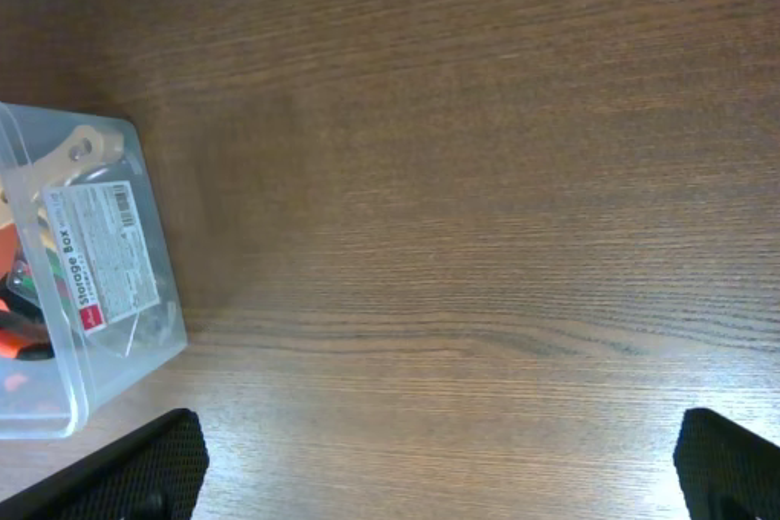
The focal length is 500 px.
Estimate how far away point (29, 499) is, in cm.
6.1
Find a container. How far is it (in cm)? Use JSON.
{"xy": [63, 289], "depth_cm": 25.4}
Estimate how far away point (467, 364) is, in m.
0.310
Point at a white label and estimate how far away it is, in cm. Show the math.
Location: (94, 217)
Endpoints: (85, 185), (119, 320)
Size in pixels = sqrt((119 - 85)**2 + (320 - 185)**2) = 139 px
True size ~ 8.0 cm
Depth = focal length * true size / size in pixels = 500 * 8.0 / 139 = 28.8 cm
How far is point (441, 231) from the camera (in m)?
0.295
